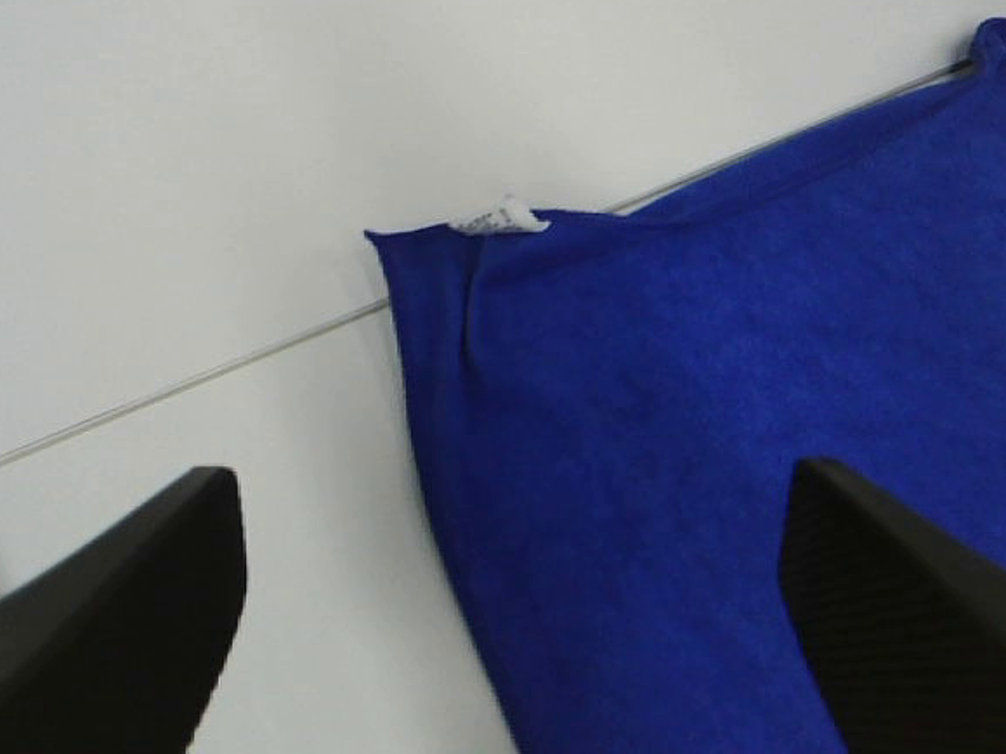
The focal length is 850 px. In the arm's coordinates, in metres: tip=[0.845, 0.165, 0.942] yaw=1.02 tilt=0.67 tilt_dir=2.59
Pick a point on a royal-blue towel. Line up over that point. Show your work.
Royal-blue towel: pixel (852, 295)
Where the gripper would land: (496, 556)
Gap right in the image ≈ 0.150 m
Gap up in the image ≈ 0.109 m
Image right, in the arm's axes = (cos(yaw), sin(yaw)) = (cos(1.02), sin(1.02)) = (0.523, 0.852)
Image up, in the arm's axes = (-sin(yaw), cos(yaw)) = (-0.852, 0.523)
Move = gap right × image right + gap up × image up = 0.150 × (0.523, 0.852) + 0.109 × (-0.852, 0.523) = (-0.014, 0.185) m
New position = tip + move = (0.845, 0.165) + (-0.014, 0.185) = (0.831, 0.350) m
Distance to move = √((-0.014)² + 0.185²) = 0.186 m
Lined up before the move (within 0.02 m)? 0.186 ≥ 0.02, so no
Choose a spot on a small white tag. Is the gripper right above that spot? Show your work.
Small white tag: pixel (512, 217)
Where the gripper would land: (496, 556)
Gap right in the image ≈ 0.005 m
Gap up in the image ≈ 0.132 m
Image right, in the arm's axes = (cos(yaw), sin(yaw)) = (cos(1.02), sin(1.02)) = (0.523, 0.852)
Image up, in the arm's axes = (-sin(yaw), cos(yaw)) = (-0.852, 0.523)
Move = gap right × image right + gap up × image up = 0.005 × (0.523, 0.852) + 0.132 × (-0.852, 0.523) = (-0.110, 0.073) m
New position = tip + move = (0.845, 0.165) + (-0.110, 0.073) = (0.735, 0.238) m
Distance to move = √((-0.110)² + 0.073²) = 0.132 m
Lined up (within 0.02 m)? 0.132 ≥ 0.02, so no
